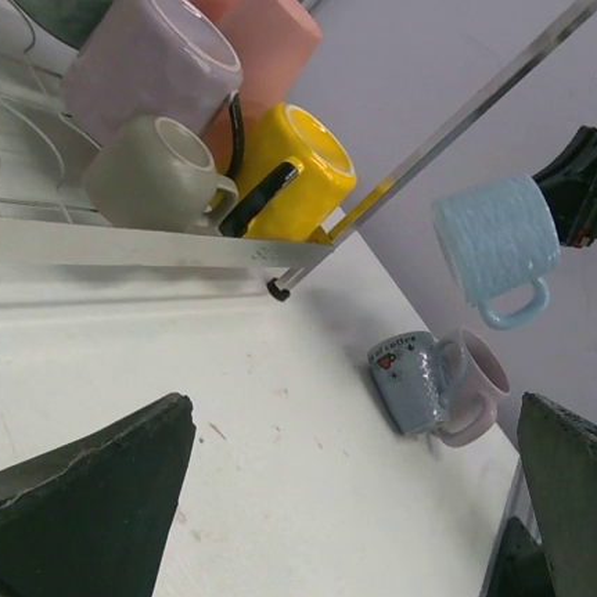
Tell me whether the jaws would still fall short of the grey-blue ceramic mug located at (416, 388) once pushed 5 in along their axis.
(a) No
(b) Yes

b

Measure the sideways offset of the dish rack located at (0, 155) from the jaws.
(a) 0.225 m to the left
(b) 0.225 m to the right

a

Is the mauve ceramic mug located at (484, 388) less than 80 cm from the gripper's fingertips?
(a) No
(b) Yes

b

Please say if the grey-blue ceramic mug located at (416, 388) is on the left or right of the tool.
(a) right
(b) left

a

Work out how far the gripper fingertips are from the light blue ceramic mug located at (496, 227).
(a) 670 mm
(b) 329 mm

b

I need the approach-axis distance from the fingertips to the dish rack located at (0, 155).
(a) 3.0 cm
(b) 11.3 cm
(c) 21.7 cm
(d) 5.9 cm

c

